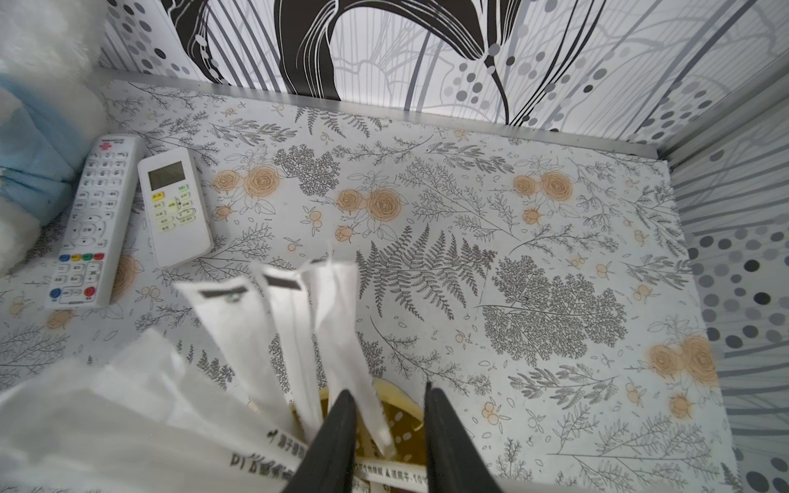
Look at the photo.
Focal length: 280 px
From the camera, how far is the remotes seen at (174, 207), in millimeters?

approximately 292 mm

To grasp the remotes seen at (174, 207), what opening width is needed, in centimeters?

approximately 5.9 cm

